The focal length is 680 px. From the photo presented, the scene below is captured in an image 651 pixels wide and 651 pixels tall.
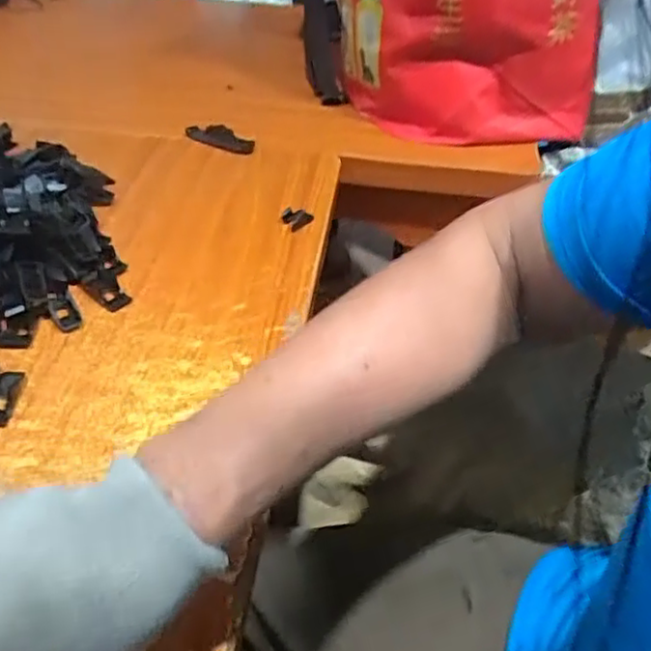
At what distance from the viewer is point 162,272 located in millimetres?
517

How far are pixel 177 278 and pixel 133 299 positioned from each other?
39 millimetres

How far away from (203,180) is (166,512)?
0.439 m

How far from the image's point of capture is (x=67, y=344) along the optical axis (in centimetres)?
45.3

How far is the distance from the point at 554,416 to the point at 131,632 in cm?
35.9

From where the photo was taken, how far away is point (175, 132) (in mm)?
702

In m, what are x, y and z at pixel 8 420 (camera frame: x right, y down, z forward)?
(-0.190, 0.057, 0.400)

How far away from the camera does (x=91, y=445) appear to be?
392mm

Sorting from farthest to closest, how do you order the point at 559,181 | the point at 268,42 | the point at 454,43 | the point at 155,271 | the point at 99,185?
the point at 268,42
the point at 454,43
the point at 99,185
the point at 155,271
the point at 559,181

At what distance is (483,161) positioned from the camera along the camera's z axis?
0.726m

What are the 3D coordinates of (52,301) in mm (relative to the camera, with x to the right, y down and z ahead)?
(-194, -17, 474)

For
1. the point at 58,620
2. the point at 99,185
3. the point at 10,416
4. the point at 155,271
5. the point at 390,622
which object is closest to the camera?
the point at 58,620

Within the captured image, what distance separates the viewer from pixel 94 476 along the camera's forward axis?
37.9 centimetres

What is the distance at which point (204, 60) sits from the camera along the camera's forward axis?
0.954m

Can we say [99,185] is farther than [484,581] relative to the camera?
Yes

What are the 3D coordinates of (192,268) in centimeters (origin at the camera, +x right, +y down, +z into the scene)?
(-10.4, -4.5, 52.7)

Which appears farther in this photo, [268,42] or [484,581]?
[268,42]

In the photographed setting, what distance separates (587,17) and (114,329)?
550mm

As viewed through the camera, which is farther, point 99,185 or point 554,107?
point 554,107

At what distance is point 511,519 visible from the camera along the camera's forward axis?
0.551m

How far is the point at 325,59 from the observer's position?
0.956 metres

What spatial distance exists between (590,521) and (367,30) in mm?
522

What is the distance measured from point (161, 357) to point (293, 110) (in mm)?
427
